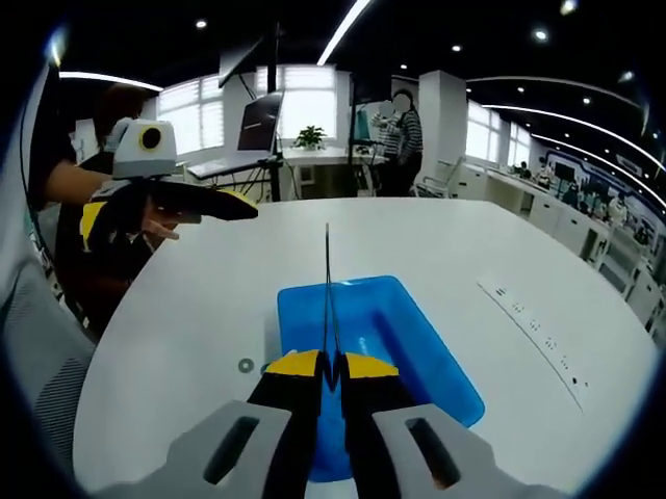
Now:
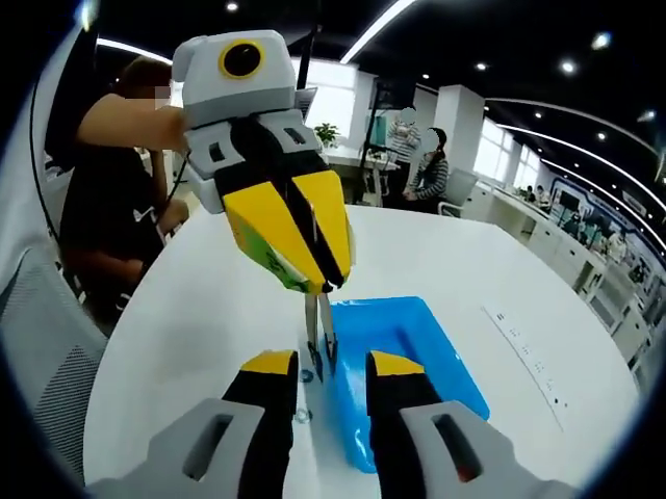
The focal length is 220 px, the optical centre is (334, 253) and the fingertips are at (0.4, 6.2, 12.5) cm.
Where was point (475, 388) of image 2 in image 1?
[464, 377]
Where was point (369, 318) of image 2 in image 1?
[341, 301]
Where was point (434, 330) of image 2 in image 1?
[410, 310]
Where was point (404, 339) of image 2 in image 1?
[381, 323]
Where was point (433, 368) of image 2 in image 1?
[415, 354]
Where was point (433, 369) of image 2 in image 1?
[415, 356]
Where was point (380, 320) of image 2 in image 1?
[353, 303]
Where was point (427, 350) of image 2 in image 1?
[407, 335]
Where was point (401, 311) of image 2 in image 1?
[375, 292]
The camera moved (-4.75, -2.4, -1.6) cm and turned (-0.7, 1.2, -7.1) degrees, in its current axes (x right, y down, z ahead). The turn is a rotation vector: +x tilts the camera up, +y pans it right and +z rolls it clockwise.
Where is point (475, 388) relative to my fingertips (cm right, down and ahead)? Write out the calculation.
Match in image 1: (464, 377)
Lens distortion: too large to triangulate
Depth by eye: about 13.9 cm
Right of the camera: about 12.6 cm
Down from the camera: about 12.1 cm
Offset = (right, down, depth) - fingertips = (12.6, 12.1, 13.9) - (0.4, 6.2, 12.5) = (12.2, 5.9, 1.4) cm
If I closed now, would that point be between the fingertips? no
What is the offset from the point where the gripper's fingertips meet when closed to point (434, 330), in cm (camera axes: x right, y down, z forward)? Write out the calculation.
Match in image 1: (410, 310)
Lens distortion: too large to triangulate
Depth by eye: about 21.0 cm
Right of the camera: about 10.8 cm
Down from the camera: about 8.3 cm
Offset = (right, down, depth) - fingertips = (10.8, 8.3, 21.0) - (0.4, 6.2, 12.5) = (10.4, 2.1, 8.5) cm
If I closed now, would that point be between the fingertips? no
